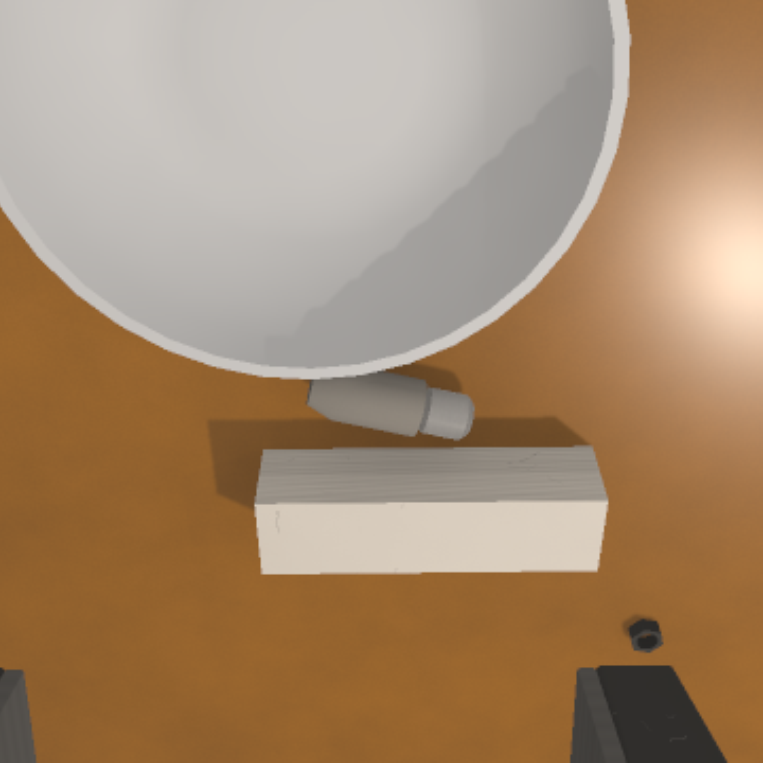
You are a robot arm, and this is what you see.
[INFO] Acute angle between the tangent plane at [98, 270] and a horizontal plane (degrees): 64 deg
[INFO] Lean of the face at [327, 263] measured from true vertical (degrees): 52 deg
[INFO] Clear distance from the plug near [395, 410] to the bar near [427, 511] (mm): 10 millimeters
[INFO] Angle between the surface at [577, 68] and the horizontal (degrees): 56 deg
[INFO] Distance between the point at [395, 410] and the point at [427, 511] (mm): 29 millimeters
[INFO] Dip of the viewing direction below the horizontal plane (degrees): 56 deg
